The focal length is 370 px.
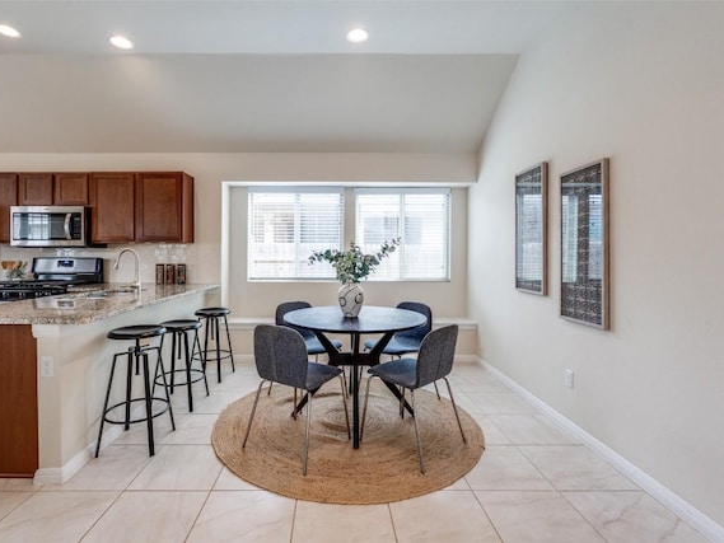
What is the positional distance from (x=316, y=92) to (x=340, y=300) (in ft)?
7.39

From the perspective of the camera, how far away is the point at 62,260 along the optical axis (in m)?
4.31

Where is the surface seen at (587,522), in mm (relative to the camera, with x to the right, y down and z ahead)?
(1083, 1210, 1825)

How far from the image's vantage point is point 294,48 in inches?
127

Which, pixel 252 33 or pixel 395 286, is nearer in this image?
pixel 252 33

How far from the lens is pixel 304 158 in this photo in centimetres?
443

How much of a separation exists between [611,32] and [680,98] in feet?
2.53

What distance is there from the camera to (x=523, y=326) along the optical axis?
11.2ft

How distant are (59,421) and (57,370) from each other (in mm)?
290

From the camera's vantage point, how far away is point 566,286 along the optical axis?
109 inches

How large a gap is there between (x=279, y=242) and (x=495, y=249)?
8.63 feet

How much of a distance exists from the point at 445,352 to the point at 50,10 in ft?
12.5

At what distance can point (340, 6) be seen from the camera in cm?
270

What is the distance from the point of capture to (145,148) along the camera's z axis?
14.0 feet

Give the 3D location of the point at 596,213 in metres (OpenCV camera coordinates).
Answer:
(1.53, -0.38, 2.48)

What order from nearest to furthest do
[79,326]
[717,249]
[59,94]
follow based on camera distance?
1. [717,249]
2. [79,326]
3. [59,94]

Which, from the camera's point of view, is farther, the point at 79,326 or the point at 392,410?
the point at 392,410

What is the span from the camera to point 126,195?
13.4ft

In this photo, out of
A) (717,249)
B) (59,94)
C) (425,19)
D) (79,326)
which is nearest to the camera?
(717,249)

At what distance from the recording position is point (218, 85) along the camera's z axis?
365cm

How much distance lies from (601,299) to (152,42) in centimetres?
402

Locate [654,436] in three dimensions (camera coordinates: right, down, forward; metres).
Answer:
(1.58, 0.90, 2.06)
